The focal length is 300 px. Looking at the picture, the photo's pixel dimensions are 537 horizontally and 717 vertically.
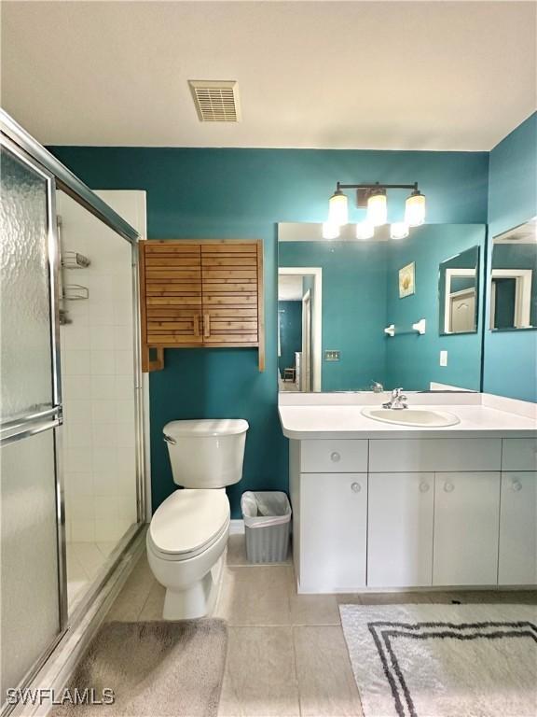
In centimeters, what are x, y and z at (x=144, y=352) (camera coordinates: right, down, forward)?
(-70, -3, 172)

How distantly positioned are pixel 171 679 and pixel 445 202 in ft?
8.70

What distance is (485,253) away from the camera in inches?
73.2

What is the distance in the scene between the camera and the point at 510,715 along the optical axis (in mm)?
986

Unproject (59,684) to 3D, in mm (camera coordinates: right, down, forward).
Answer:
(-721, 1122, 1048)

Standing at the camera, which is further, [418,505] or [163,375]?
[163,375]

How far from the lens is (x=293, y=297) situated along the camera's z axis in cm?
185

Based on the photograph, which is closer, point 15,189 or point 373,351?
point 15,189

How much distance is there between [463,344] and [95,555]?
251cm

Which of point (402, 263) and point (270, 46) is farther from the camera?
point (402, 263)

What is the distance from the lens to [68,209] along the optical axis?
5.91 feet

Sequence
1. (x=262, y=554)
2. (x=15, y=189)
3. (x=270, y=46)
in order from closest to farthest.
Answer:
(x=15, y=189), (x=270, y=46), (x=262, y=554)

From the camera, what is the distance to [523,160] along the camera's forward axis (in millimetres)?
1609

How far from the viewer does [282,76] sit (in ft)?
4.35

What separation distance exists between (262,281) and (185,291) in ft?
1.43

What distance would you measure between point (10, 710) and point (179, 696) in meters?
0.51

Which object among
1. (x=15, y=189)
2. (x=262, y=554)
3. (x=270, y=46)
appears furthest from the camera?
(x=262, y=554)

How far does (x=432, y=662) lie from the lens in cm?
114

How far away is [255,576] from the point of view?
5.14 ft

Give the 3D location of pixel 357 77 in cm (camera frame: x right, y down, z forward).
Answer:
(39, -123, 133)

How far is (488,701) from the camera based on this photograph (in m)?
1.02

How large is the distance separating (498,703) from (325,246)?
6.68 feet

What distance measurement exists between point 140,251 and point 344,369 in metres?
1.37
